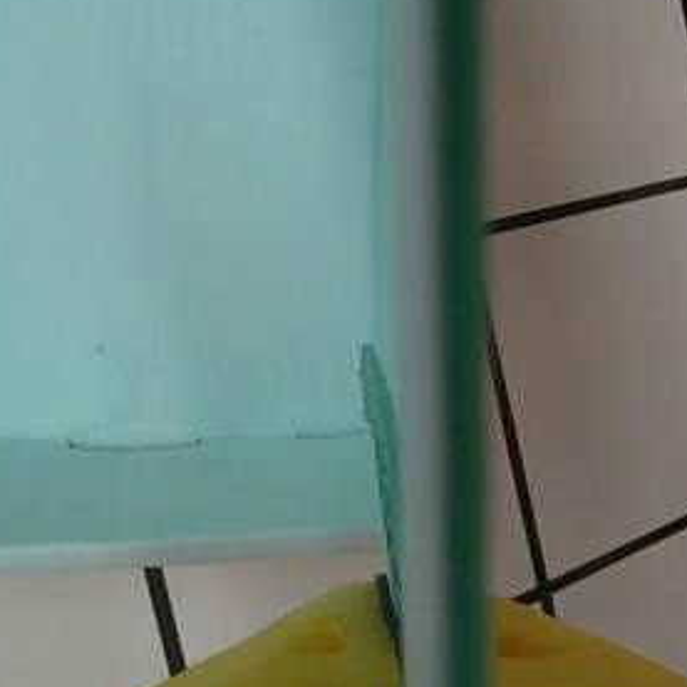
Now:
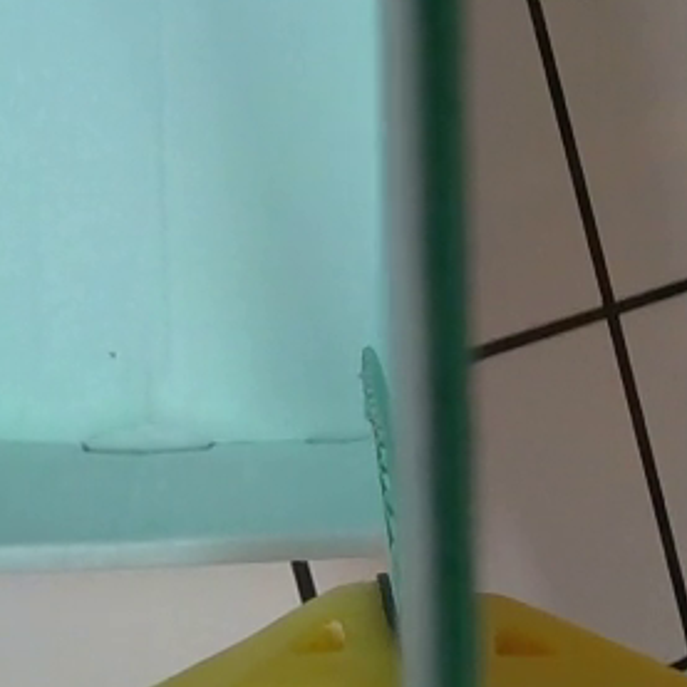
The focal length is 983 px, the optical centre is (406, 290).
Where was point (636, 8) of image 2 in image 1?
out of view
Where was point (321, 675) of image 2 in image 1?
on the gripper
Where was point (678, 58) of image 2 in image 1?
out of view
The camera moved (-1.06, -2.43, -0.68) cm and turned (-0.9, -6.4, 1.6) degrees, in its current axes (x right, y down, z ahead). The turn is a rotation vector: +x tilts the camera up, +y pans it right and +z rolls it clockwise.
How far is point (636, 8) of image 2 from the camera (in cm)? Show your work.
Same point in image 1: out of view, so can't triangulate
Depth by eye ~ 27.4 cm
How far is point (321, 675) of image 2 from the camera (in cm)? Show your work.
Same point in image 1: it moves with the camera, so can't triangulate
Depth by eye ~ 7.4 cm
